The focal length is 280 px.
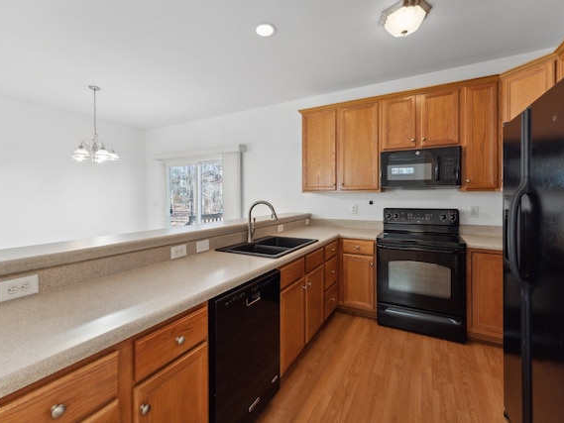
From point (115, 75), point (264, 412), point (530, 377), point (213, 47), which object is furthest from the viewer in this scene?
point (115, 75)

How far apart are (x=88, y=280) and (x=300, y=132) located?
306 cm

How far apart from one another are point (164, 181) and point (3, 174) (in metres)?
2.15

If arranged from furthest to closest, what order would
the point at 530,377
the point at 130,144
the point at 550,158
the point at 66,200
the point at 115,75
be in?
1. the point at 130,144
2. the point at 66,200
3. the point at 115,75
4. the point at 530,377
5. the point at 550,158

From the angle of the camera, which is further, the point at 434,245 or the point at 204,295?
the point at 434,245

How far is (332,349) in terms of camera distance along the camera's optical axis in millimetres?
2358

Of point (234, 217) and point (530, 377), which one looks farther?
point (234, 217)

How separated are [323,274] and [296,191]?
61.8 inches

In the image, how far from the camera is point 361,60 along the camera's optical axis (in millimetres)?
2719

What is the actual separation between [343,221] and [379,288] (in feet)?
3.38

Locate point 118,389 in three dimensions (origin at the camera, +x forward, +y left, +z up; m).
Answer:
(0.89, 0.53, -0.58)

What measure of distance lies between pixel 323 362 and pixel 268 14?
8.76 ft

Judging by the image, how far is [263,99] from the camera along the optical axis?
149 inches

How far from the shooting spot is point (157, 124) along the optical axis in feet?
16.3

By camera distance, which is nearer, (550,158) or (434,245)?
(550,158)

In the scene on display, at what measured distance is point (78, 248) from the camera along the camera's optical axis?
1329mm

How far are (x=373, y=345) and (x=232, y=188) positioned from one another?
9.54 ft

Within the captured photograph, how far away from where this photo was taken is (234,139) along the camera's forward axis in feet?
14.4

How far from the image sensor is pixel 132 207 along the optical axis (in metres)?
5.09

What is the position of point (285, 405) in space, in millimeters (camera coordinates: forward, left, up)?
(1738, -24, -1223)

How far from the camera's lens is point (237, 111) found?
4289 millimetres

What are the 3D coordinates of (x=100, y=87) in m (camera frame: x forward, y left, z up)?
(3.31, 2.19, 1.49)

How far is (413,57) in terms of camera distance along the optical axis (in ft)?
8.74
